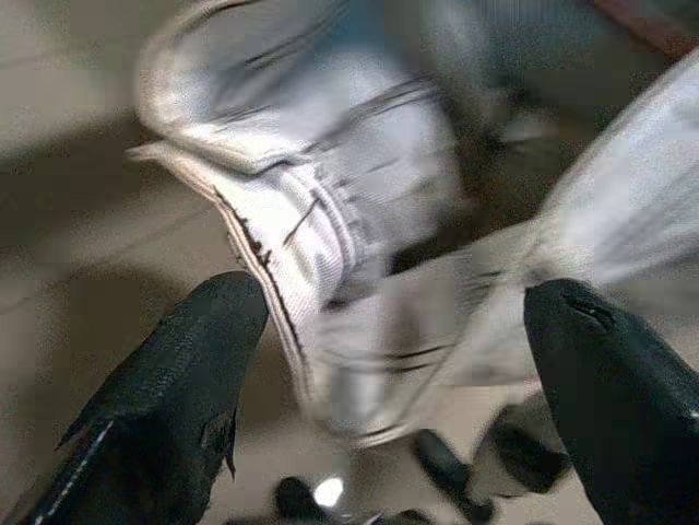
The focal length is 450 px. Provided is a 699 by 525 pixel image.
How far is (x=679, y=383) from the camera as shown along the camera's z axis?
0.062 metres

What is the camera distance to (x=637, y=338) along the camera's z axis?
0.070 m

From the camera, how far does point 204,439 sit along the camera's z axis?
7.0cm

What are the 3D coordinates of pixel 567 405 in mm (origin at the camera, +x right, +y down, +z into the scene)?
(40, 27, 81)

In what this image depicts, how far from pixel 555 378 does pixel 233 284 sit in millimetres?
67

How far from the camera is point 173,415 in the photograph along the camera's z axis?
6.2cm

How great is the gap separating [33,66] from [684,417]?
3.813ft

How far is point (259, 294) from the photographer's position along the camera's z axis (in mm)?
102

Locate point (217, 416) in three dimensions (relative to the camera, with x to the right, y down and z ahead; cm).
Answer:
(-2.3, 2.7, 7.5)

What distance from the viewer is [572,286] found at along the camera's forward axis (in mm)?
90

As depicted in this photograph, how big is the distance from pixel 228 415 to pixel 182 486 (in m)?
0.017

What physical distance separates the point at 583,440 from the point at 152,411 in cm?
7.0

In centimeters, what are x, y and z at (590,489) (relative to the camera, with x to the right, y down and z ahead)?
(4.1, 3.9, 7.5)

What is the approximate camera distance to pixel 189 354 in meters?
0.068

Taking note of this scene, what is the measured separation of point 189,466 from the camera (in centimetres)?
6.6

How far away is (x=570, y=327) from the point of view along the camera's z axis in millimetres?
80
